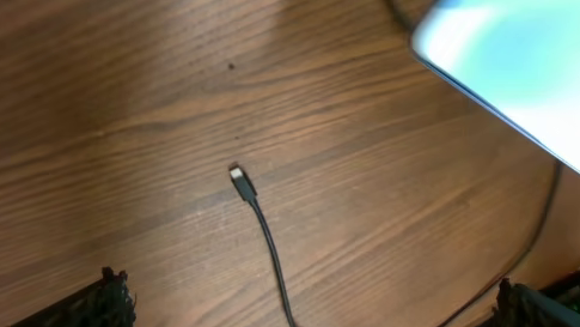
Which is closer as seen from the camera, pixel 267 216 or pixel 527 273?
pixel 267 216

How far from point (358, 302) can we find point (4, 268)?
291mm

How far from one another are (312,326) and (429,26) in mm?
326

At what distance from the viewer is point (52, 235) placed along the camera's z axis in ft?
0.901

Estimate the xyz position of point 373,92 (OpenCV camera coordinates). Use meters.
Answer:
(0.066, -0.056, 0.303)

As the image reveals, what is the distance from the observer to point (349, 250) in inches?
14.01

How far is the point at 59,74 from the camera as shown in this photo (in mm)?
240

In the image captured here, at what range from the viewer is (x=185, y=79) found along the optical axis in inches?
10.27

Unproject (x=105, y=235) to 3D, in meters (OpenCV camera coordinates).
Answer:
(-0.130, 0.051, 0.285)

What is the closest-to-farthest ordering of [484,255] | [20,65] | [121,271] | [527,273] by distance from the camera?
[20,65]
[121,271]
[484,255]
[527,273]

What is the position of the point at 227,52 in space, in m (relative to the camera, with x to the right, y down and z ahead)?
(-0.041, -0.074, 0.262)

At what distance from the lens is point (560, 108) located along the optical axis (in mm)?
133

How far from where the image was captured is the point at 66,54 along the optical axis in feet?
0.779

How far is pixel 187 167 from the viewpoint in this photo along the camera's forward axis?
28.3cm

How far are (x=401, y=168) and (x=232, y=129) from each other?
15.3 cm

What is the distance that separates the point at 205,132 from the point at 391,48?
0.153m

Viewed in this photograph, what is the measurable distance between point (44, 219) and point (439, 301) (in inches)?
15.03

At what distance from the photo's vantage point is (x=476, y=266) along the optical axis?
0.419 m

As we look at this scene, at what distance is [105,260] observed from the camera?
0.292 m

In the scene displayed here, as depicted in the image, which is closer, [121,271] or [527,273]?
[121,271]

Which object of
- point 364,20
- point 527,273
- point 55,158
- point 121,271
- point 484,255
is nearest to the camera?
point 55,158

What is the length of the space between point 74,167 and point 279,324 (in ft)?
0.728

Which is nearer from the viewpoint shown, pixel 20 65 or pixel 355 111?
pixel 20 65
